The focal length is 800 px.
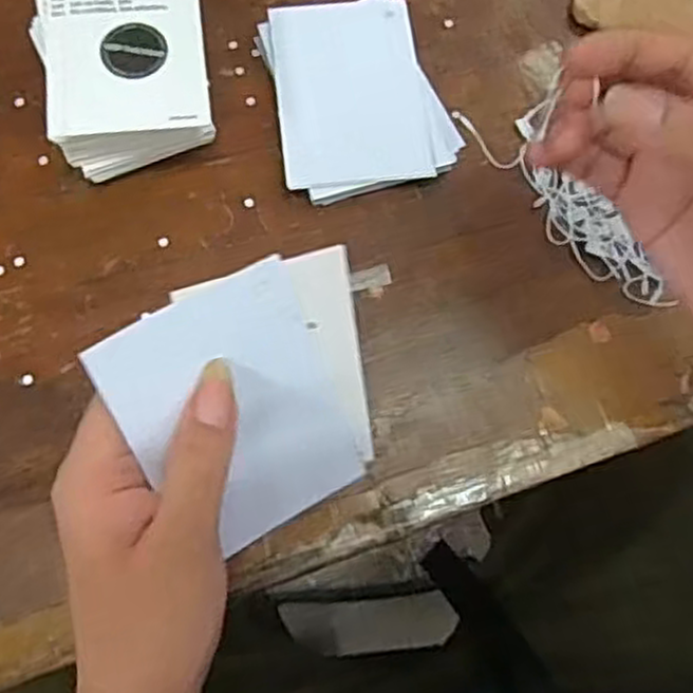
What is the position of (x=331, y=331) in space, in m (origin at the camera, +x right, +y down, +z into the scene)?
(-0.006, -0.008, 0.287)

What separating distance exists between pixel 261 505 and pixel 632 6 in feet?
1.05

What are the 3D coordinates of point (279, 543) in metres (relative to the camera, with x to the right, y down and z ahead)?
(-0.028, 0.077, 0.347)

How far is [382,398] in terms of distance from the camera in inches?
14.39

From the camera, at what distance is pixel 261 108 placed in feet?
1.27

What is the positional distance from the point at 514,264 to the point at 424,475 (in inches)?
4.23

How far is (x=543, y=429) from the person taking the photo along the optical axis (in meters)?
0.37

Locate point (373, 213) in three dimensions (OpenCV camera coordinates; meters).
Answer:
(0.012, -0.066, 0.381)

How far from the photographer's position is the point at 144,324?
0.26 metres

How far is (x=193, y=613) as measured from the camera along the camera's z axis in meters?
0.28

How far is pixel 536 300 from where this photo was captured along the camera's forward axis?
383 mm

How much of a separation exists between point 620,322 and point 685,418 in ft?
0.16

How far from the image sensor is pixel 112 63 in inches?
13.19

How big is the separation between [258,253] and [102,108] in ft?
0.32

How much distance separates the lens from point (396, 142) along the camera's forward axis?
14.82 inches

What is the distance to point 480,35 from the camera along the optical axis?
40.7 cm
